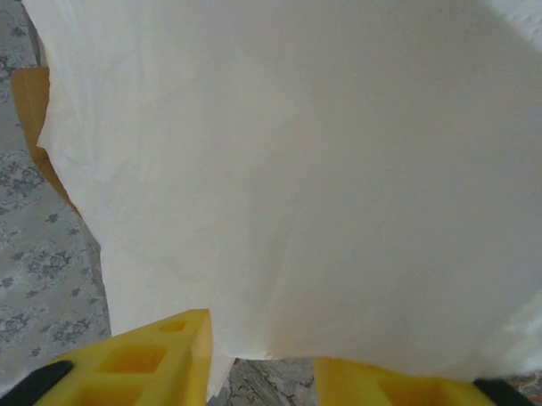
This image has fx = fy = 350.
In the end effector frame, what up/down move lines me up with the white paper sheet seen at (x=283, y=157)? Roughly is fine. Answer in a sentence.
Measured in the wrist cam image, the white paper sheet seen at (x=283, y=157)'s vertical distance from the end effector's aim line is 38 millimeters up.
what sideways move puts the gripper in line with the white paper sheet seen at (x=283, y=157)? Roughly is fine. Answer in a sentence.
The sideways correction needed to align the end effector with the white paper sheet seen at (x=283, y=157) is 7 millimeters to the right.
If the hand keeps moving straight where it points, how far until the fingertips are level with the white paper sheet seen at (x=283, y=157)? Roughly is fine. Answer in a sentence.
The white paper sheet seen at (x=283, y=157) lies ahead of the gripper tips, along the gripper axis, by 26 millimeters.
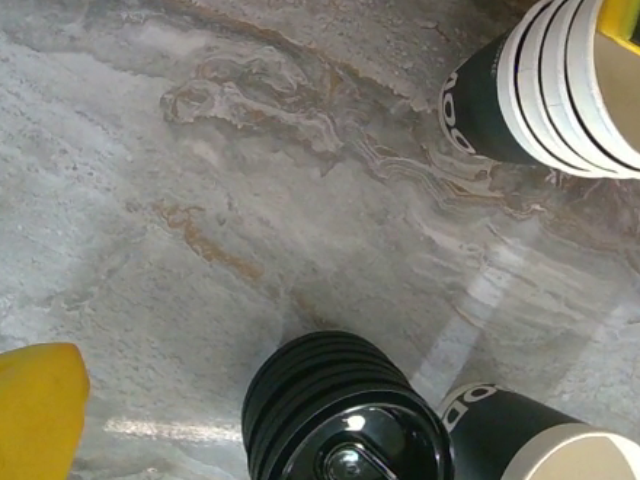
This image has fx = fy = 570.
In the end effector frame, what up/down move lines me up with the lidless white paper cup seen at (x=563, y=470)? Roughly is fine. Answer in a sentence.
Measured in the wrist cam image, the lidless white paper cup seen at (x=563, y=470)'s vertical distance from the end effector's aim line is 184 millimeters down.
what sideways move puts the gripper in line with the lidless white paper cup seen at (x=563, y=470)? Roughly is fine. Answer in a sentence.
The sideways correction needed to align the end effector with the lidless white paper cup seen at (x=563, y=470) is 97 millimeters to the right.
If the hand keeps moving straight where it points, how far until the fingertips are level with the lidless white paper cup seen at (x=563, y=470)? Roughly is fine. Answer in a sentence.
The lidless white paper cup seen at (x=563, y=470) lies ahead of the gripper tips, along the gripper axis, by 115 millimeters.
